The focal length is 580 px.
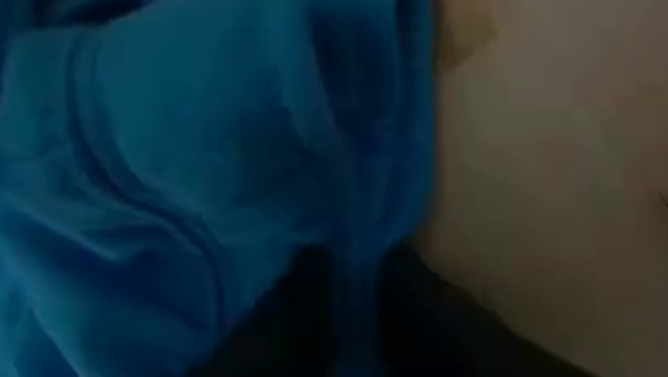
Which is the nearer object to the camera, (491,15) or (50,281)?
(491,15)

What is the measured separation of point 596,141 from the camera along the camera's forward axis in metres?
0.091

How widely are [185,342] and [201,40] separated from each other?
0.208 ft

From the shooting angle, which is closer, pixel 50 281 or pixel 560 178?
pixel 560 178

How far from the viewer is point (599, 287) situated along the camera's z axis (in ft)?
0.308

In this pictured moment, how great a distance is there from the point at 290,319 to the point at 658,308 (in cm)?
5.8

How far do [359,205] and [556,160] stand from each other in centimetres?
3.5

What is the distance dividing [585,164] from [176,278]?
8.3 cm

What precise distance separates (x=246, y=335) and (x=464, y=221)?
0.163 ft

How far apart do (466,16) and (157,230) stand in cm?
7.4

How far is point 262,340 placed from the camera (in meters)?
0.068

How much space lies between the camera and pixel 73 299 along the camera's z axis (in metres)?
0.125

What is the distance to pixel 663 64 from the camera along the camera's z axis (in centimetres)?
8.4

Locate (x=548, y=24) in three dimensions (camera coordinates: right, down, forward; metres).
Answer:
(0.034, -0.026, 0.091)

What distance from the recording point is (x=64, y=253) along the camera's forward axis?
0.125 metres

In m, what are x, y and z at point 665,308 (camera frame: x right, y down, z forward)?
(0.051, 0.018, 0.090)

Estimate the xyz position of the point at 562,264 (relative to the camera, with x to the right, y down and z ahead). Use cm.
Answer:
(3.8, 1.2, 9.7)

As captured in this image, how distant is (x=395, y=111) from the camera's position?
104 millimetres

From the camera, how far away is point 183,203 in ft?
0.378

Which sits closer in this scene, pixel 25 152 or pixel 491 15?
pixel 491 15

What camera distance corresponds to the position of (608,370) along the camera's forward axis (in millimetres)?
95
